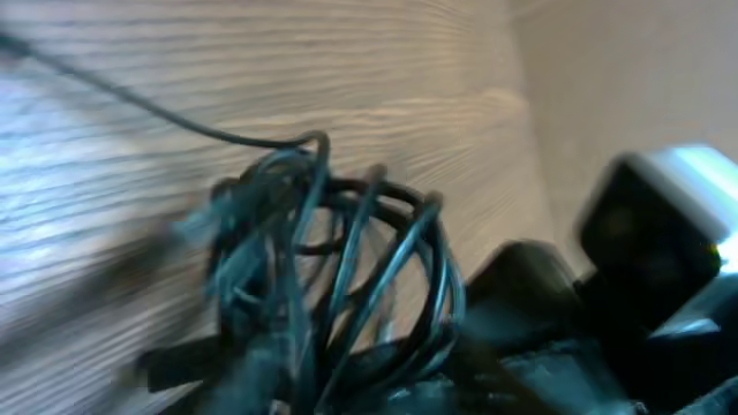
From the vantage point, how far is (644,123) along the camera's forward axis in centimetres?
66.8

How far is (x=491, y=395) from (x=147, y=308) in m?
0.176

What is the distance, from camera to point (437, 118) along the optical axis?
17.45 inches

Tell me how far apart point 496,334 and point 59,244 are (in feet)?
0.594

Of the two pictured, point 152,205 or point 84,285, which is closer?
point 84,285

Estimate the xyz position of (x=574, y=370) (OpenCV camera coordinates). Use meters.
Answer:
(0.065, 0.051, 0.117)

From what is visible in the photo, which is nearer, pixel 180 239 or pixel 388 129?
pixel 180 239

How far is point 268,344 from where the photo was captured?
3.30 inches

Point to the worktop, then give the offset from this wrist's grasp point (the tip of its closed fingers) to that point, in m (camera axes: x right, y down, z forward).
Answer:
(173,69), offset (-0.107, -0.110, 0.110)

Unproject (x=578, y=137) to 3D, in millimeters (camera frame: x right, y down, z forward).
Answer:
(409, -139, 733)

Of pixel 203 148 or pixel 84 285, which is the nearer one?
pixel 84 285

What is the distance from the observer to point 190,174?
0.207 m

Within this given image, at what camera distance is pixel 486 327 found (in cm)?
12.8

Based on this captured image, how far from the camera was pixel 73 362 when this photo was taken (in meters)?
0.159

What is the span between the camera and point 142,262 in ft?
0.602

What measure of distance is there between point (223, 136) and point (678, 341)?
0.228m

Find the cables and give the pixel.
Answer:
[345, 254]

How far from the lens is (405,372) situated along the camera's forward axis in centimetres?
11.2

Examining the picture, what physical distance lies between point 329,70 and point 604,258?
0.818 ft
